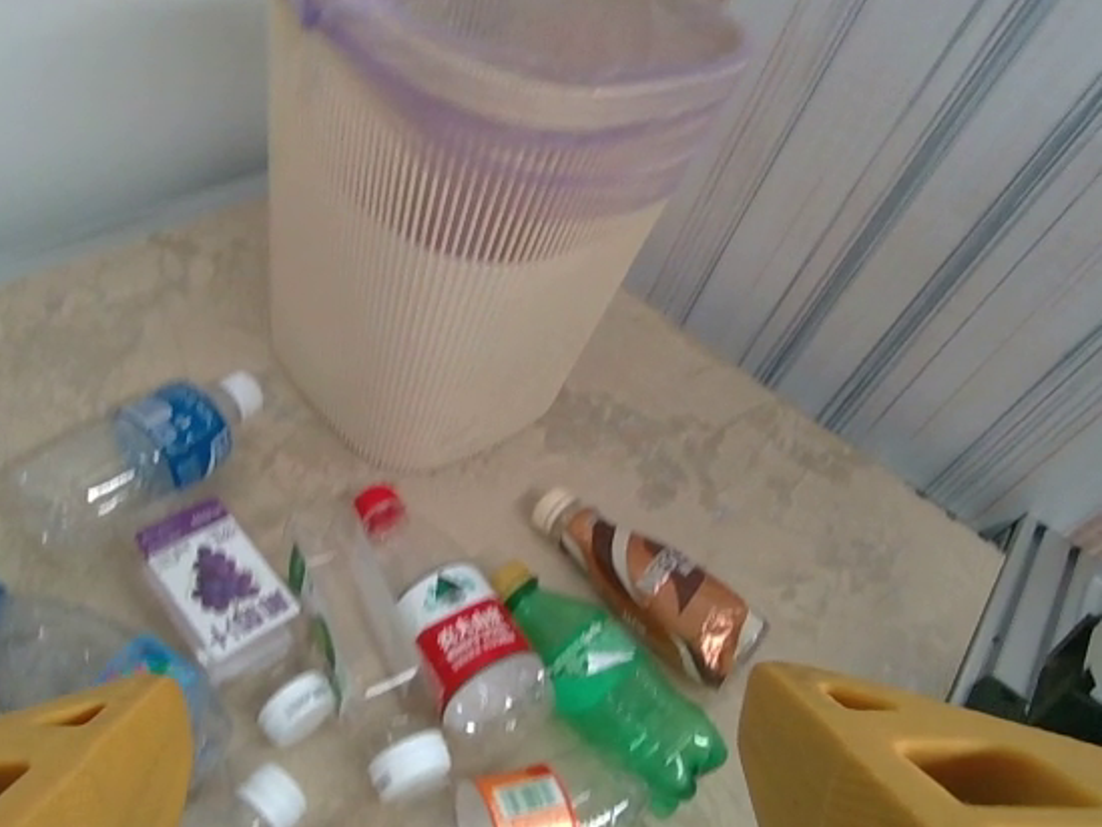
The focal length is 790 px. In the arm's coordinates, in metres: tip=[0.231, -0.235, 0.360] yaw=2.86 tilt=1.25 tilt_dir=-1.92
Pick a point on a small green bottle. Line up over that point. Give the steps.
Small green bottle: pixel (611, 683)
Spot straight below the gripper: below the picture
Error right in the picture ≈ 0.152 m
Error up in the picture ≈ 0.161 m
Picture right, in the arm's axes = (cos(yaw), sin(yaw)) = (cos(2.86), sin(2.86)) = (-0.961, 0.278)
Picture up, in the arm's axes = (-sin(yaw), cos(yaw)) = (-0.278, -0.961)
Move = error right × picture right + error up × picture up = 0.152 × (-0.961, 0.278) + 0.161 × (-0.278, -0.961) = (-0.191, -0.112) m
Goal = tip + move = (0.231, -0.235) + (-0.191, -0.112) = (0.040, -0.347) m
Distance to move = √((-0.191)² + (-0.112)²) = 0.221 m
Lined up to begin with (within 0.02 m)? 0.221 ≥ 0.02, so no
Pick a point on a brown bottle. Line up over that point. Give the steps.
Brown bottle: pixel (657, 587)
Spot straight below the gripper: below the picture
Error right in the picture ≈ 0.192 m
Error up in the picture ≈ 0.228 m
Picture right, in the arm's axes = (cos(yaw), sin(yaw)) = (cos(2.86), sin(2.86)) = (-0.961, 0.278)
Picture up, in the arm's axes = (-sin(yaw), cos(yaw)) = (-0.278, -0.961)
Move = error right × picture right + error up × picture up = 0.192 × (-0.961, 0.278) + 0.228 × (-0.278, -0.961) = (-0.248, -0.166) m
Goal = tip + move = (0.231, -0.235) + (-0.248, -0.166) = (-0.017, -0.401) m
Distance to move = √((-0.248)² + (-0.166)²) = 0.298 m
Lined up to begin with (within 0.02 m)? 0.298 ≥ 0.02, so no
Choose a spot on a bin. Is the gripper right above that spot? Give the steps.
Bin: pixel (440, 282)
Spot straight below the gripper: below the picture
Error right in the picture ≈ 0.026 m
Error up in the picture ≈ 0.321 m
Picture right, in the arm's axes = (cos(yaw), sin(yaw)) = (cos(2.86), sin(2.86)) = (-0.961, 0.278)
Picture up, in the arm's axes = (-sin(yaw), cos(yaw)) = (-0.278, -0.961)
Move = error right × picture right + error up × picture up = 0.026 × (-0.961, 0.278) + 0.321 × (-0.278, -0.961) = (-0.114, -0.301) m
Goal = tip + move = (0.231, -0.235) + (-0.114, -0.301) = (0.117, -0.536) m
Distance to move = √((-0.114)² + (-0.301)²) = 0.322 m
Lined up (within 0.02 m)? 0.322 ≥ 0.02, so no
